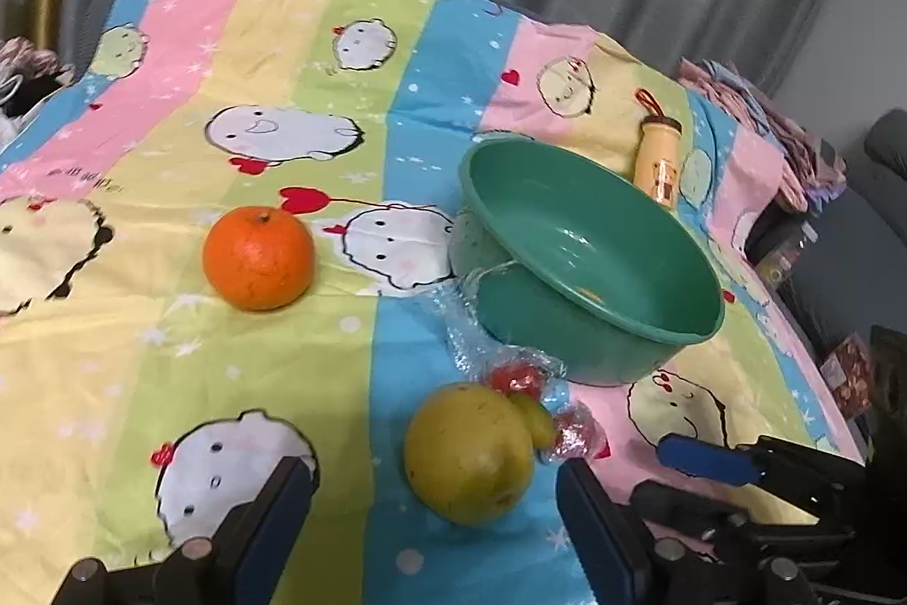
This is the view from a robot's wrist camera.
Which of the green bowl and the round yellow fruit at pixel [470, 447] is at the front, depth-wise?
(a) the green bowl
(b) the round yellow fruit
b
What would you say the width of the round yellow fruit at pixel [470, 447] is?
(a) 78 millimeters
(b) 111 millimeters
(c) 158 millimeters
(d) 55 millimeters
d
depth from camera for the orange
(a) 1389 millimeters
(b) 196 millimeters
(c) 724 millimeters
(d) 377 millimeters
b
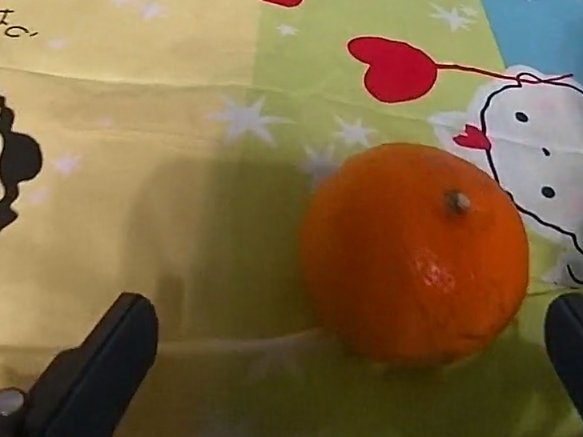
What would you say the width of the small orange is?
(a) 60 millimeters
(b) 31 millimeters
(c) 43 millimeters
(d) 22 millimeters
a
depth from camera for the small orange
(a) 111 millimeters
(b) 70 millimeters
a
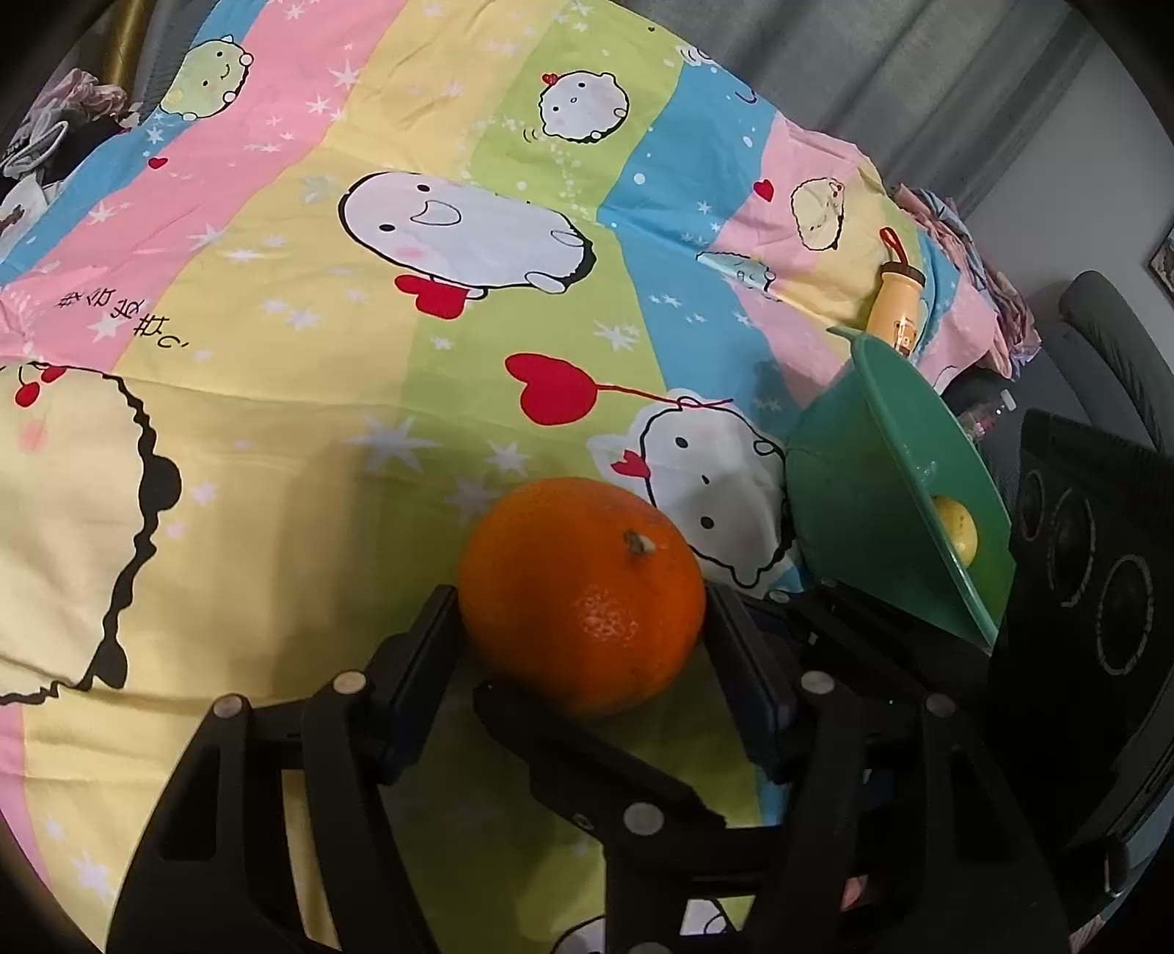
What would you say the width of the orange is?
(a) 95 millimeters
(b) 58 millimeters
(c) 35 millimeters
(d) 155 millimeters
b
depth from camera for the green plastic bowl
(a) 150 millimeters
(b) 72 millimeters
a
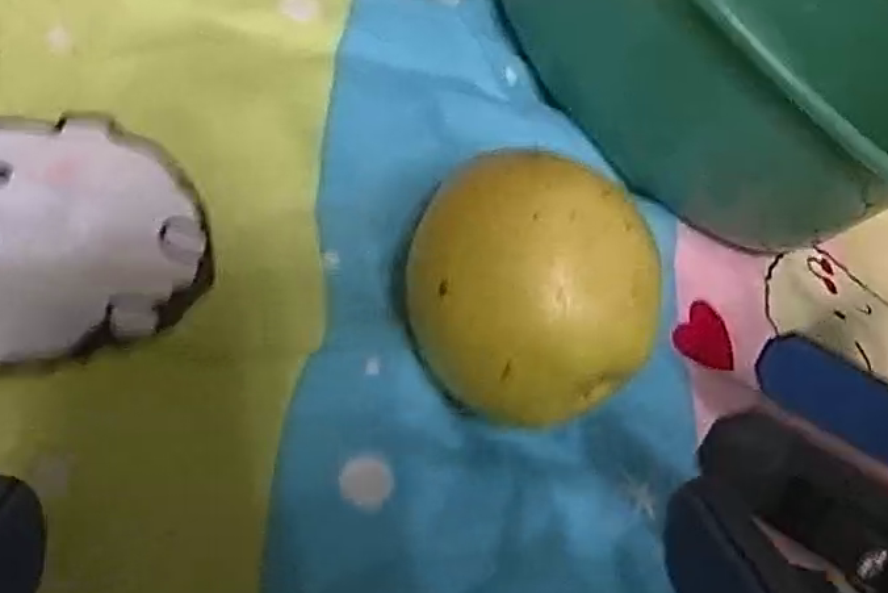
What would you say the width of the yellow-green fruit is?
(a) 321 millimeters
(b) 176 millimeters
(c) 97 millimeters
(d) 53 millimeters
d
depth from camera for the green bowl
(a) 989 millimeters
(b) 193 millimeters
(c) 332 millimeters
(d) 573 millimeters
b
